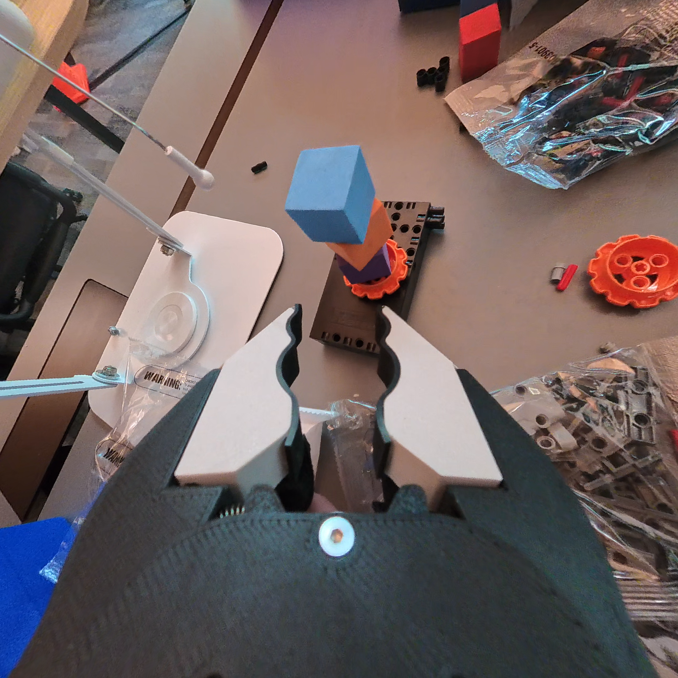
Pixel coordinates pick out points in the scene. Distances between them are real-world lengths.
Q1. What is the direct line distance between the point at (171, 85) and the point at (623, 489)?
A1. 23.1 inches.

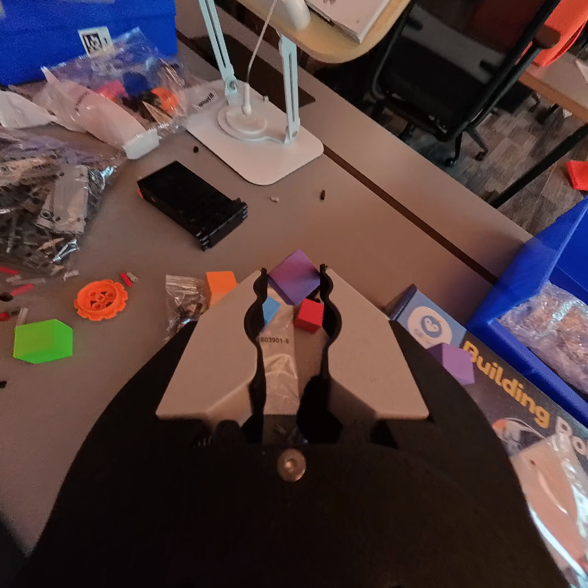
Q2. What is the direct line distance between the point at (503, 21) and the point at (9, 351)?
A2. 58.7 inches.

